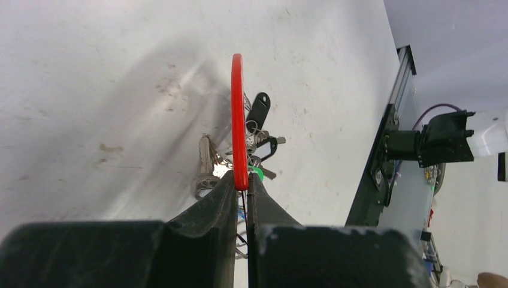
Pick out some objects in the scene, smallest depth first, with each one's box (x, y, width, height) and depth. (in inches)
- black key fob: [246, 92, 25, 42]; 9.1 in
- bunch of keys: [246, 92, 40, 88]; 9.6 in
- black key fob: [251, 136, 27, 25]; 9.9 in

